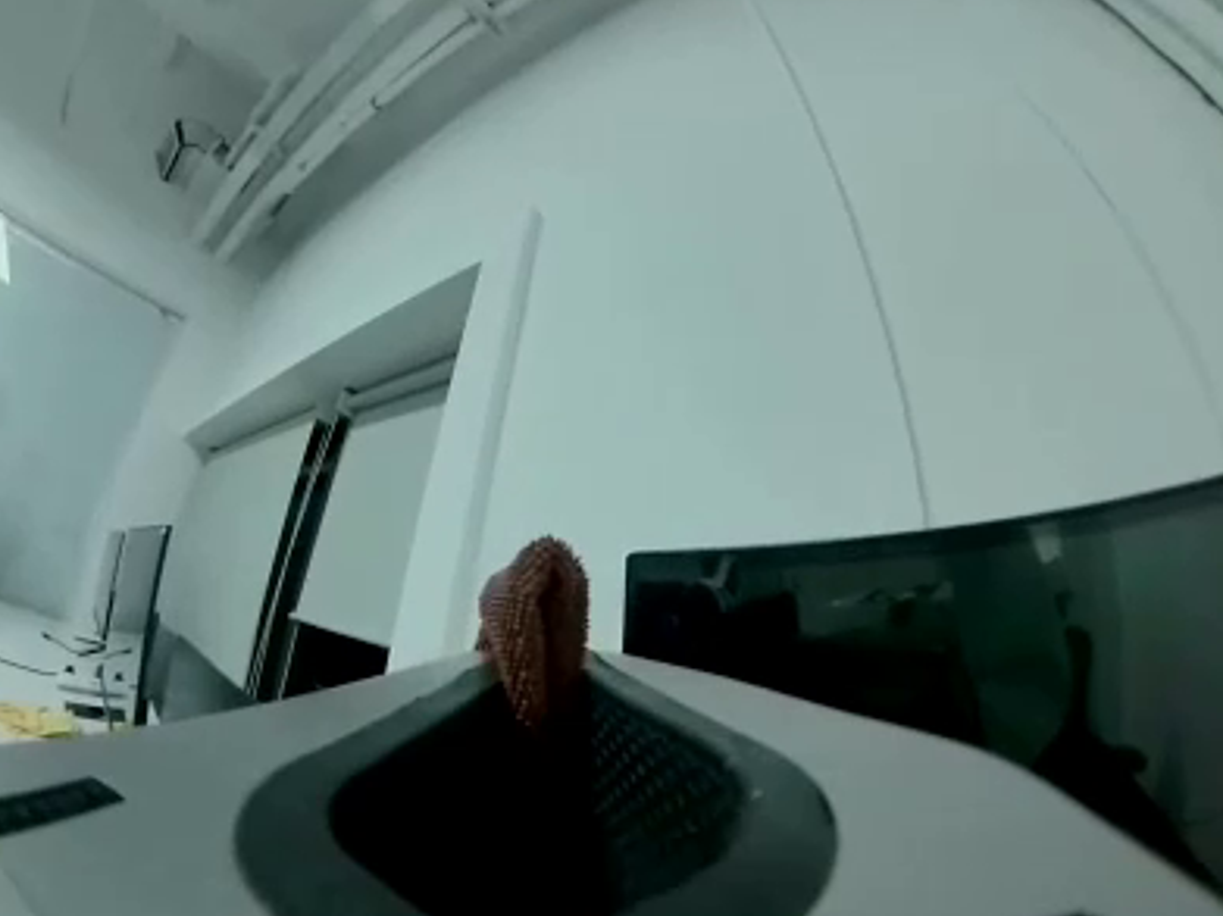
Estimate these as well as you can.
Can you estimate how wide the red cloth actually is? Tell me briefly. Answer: Close to 22 mm.
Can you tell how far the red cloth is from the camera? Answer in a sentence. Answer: That's 89 mm.
